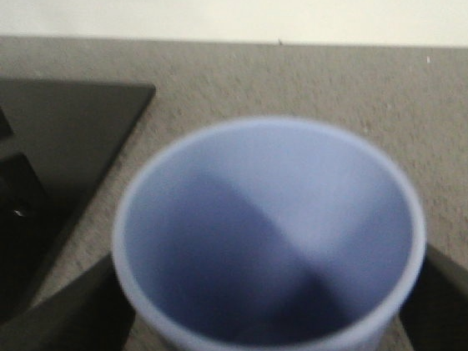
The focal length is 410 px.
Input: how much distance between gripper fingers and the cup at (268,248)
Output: Roughly 3.1 cm
